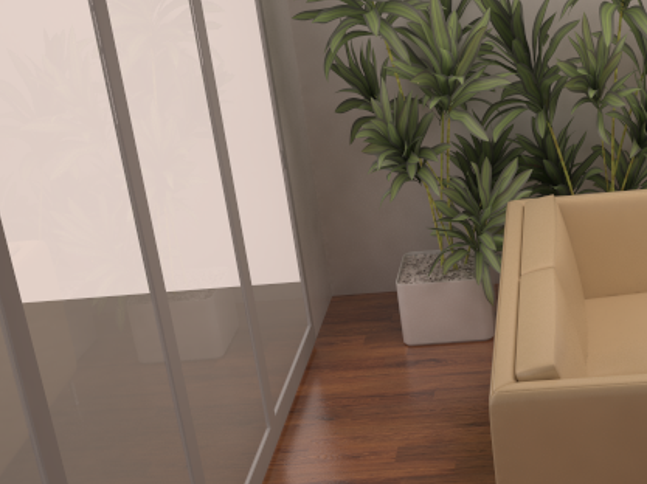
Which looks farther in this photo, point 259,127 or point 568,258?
point 259,127

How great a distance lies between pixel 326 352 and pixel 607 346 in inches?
66.8

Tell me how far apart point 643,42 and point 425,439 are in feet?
6.62

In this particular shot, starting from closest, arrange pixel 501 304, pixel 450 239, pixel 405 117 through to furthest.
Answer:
1. pixel 501 304
2. pixel 405 117
3. pixel 450 239

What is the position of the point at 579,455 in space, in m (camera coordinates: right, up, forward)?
(0.76, -0.63, 3.99)

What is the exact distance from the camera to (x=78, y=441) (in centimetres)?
350

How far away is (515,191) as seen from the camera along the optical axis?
5953 mm

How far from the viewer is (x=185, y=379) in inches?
175

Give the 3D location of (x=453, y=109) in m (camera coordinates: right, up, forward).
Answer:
(0.55, 0.56, 5.81)

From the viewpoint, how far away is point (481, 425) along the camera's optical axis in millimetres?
5483

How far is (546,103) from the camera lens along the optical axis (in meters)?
6.02

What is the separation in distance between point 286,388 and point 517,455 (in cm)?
192

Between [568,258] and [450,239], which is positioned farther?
[450,239]

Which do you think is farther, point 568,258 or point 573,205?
point 573,205

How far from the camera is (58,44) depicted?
3629 millimetres

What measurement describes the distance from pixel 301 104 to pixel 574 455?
123 inches

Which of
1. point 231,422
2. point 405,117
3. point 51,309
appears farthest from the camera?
point 405,117

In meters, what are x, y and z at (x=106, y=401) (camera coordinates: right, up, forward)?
(-0.59, -0.43, 3.72)

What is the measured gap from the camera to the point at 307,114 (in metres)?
6.74

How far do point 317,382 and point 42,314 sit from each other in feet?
9.37

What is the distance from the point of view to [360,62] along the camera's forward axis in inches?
240

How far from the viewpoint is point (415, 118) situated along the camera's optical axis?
5.97m

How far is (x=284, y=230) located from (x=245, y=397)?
3.65 ft
